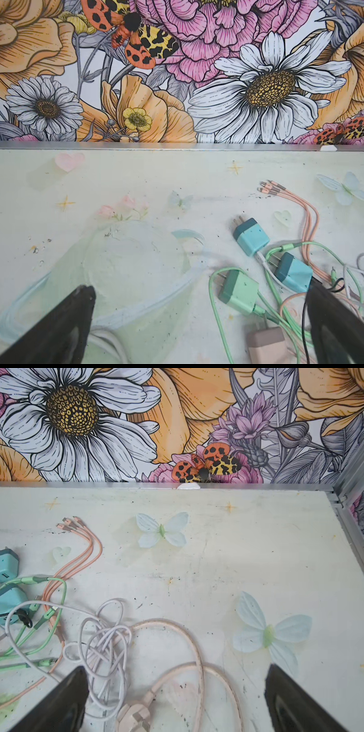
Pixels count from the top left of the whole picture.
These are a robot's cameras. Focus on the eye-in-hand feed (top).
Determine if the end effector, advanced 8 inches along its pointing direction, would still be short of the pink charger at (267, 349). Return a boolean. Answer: False
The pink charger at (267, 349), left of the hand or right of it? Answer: Right.
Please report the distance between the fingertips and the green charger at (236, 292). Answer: 24.1 centimeters.
